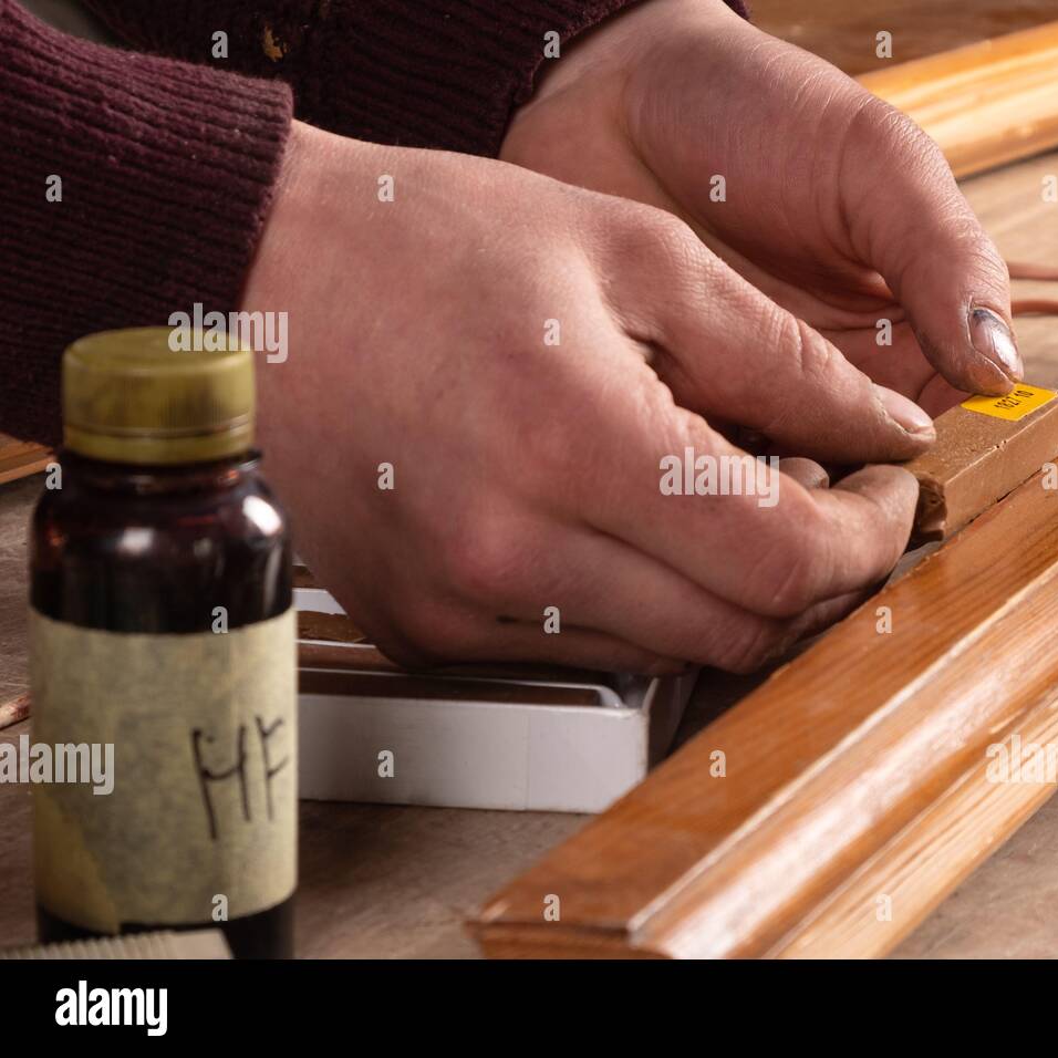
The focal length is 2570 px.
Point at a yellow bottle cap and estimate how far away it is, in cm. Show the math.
Location: (157, 397)
Edge pixels: (65, 392), (253, 405)
Apparent span = sqrt((253 - 65)**2 + (405 - 392)**2) = 188 px
Real span ~ 2.6 cm
Depth = focal length * real span / apparent span = 2570 * 2.6 / 188 = 35.5 cm
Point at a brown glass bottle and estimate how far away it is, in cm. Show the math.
Location: (199, 646)
Edge pixels: (143, 335), (186, 927)
Apparent span = sqrt((186 - 143)**2 + (927 - 335)**2) = 594 px
Real span ~ 8.4 cm
Depth = focal length * real span / apparent span = 2570 * 8.4 / 594 = 36.3 cm
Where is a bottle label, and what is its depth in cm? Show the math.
Location: (166, 774)
Edge pixels: (159, 923), (172, 635)
Apparent span = sqrt((172 - 159)**2 + (923 - 635)**2) = 288 px
Real span ~ 4.1 cm
Depth = focal length * real span / apparent span = 2570 * 4.1 / 288 = 36.6 cm
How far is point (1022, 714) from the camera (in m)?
0.454
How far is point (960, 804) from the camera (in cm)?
42.9
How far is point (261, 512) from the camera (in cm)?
36.9
